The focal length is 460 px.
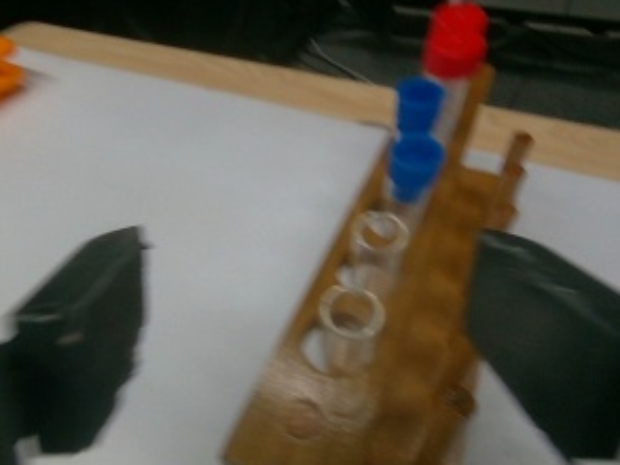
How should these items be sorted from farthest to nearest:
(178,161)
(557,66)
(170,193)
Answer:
(557,66) → (178,161) → (170,193)

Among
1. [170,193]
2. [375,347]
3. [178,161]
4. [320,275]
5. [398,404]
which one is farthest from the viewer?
[178,161]

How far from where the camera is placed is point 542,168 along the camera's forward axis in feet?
1.102

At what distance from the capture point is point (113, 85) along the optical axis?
43.2 cm

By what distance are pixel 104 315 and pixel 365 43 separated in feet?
6.586

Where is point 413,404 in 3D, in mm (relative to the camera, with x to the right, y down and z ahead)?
(44, 74, 201)

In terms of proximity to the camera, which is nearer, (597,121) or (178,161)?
(178,161)

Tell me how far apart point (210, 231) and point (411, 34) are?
188.6 cm

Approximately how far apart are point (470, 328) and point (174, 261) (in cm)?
21.5

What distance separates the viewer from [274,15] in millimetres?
1584

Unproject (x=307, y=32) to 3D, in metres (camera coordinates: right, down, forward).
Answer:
(-0.013, -0.814, 1.876)

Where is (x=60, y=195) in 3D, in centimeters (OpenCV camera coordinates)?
(-18.4, -2.7, 32.0)

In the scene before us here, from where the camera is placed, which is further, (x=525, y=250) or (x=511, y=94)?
(x=511, y=94)

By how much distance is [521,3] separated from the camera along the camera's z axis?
57.67 inches

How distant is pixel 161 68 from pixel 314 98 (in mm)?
186

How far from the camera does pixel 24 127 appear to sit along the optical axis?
0.384 metres

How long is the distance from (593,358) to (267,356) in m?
0.181

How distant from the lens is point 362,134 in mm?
367

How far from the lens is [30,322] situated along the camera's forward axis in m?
0.059

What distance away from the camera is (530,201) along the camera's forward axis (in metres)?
0.313

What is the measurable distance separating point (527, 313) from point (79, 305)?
0.071m

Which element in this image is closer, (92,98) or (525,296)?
(525,296)

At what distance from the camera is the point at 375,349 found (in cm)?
13.8
